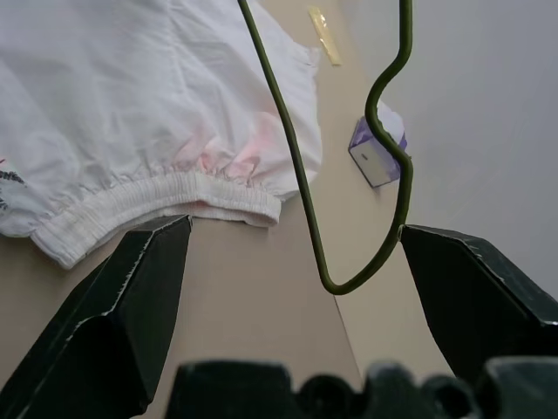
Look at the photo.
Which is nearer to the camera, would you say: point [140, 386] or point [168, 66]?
point [140, 386]
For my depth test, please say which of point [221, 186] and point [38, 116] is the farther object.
point [221, 186]
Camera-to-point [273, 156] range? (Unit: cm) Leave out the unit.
36.9
